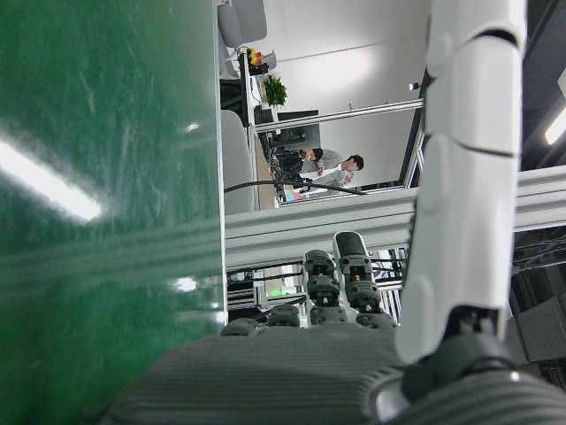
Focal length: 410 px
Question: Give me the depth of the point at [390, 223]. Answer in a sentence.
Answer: The range from the camera to the point at [390, 223] is 18.4 in.

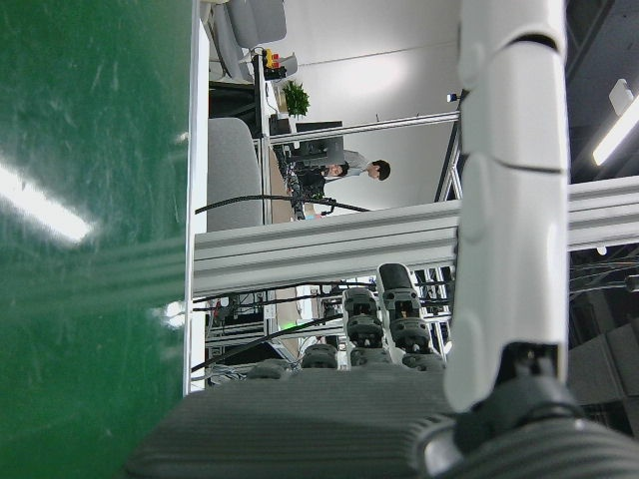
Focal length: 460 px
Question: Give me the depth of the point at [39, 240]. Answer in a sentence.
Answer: The range from the camera to the point at [39, 240] is 6.8 in.

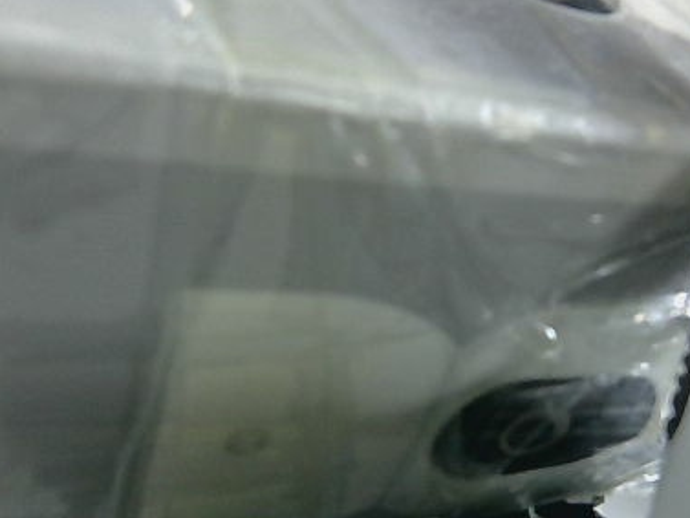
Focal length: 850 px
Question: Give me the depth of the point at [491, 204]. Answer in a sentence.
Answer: The range from the camera to the point at [491, 204] is 3.2 in.

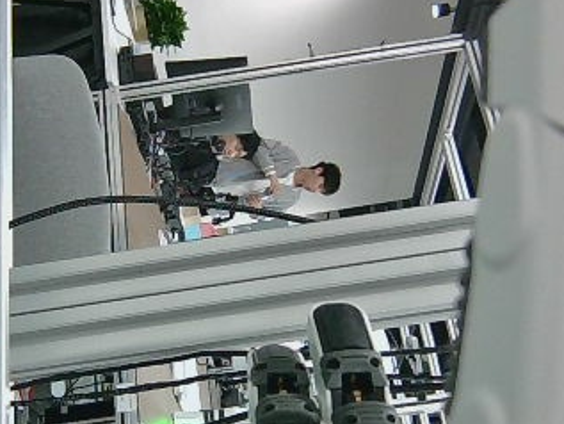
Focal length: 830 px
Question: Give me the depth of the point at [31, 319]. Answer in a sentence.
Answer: The range from the camera to the point at [31, 319] is 17.8 in.

